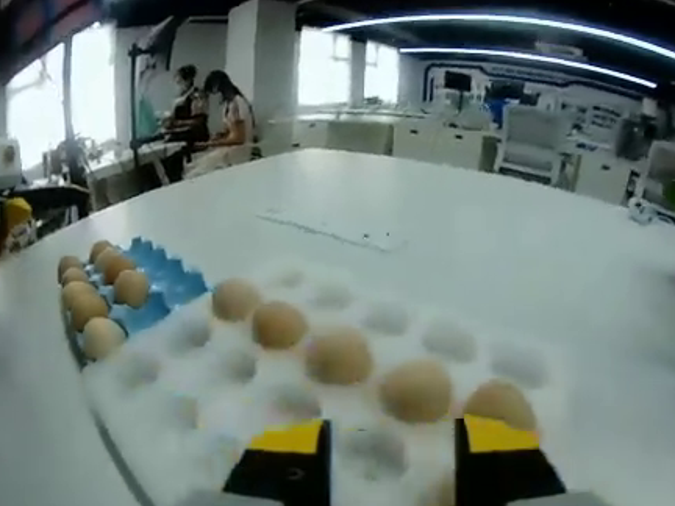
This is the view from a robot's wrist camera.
What distance separates the blue egg tray at x=158, y=289 from the camera (m)? Number only. -> 0.271
What's the distance from my viewpoint to the white tray at x=186, y=420 (m)? Number only. -> 0.155
Give the depth of the point at x=500, y=417 relative to the camera. (Unit: m) Number only. -> 0.128
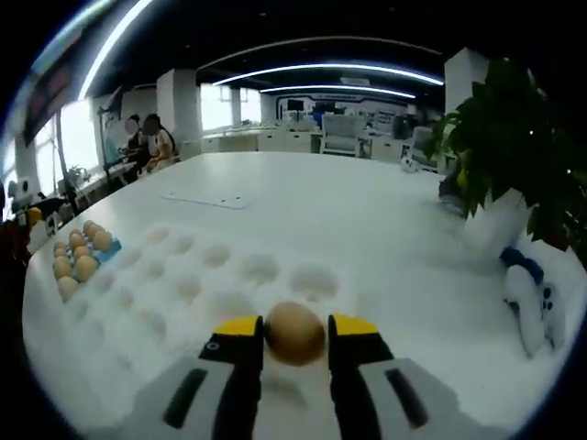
What distance separates the egg at x=295, y=333 from the camera (m)? Number only. -> 0.094
What's the distance from my viewpoint to the point at x=148, y=157 (m)? Number only. -> 1.807
Give the depth of the point at x=243, y=81 relative to the camera. (Unit: m) Number only. -> 4.895
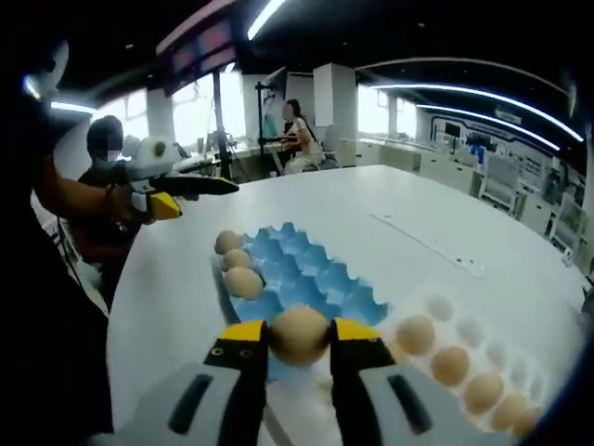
What distance separates the single white tabletop at x=399, y=210 from the camera (m)? Number only. -> 0.462
What's the distance from my viewpoint to the point at x=300, y=86 (m)? Number only. -> 3.953
Give the depth of the point at x=250, y=349 relative to the camera. (Unit: m) Number only. -> 0.070
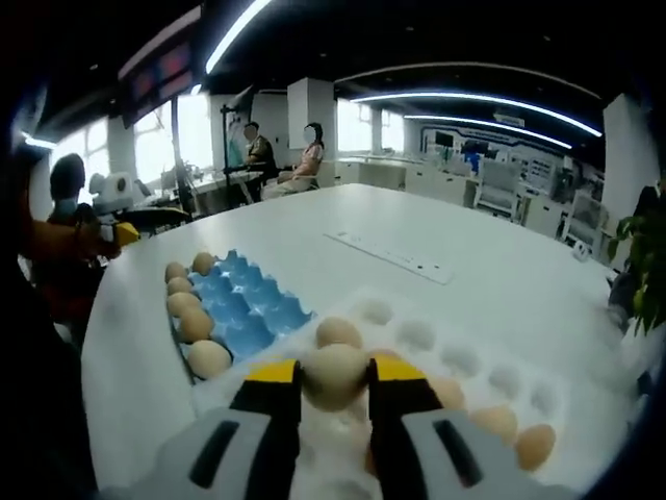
What distance separates the point at x=469, y=166 from the camera (m)? Number only. -> 2.031
What's the distance from my viewpoint to the white tray at x=416, y=333 (m)? Number only. -> 0.195
Give the depth of the pale egg at x=334, y=374 relative to the camera. (Unit: m) Number only. -> 0.102
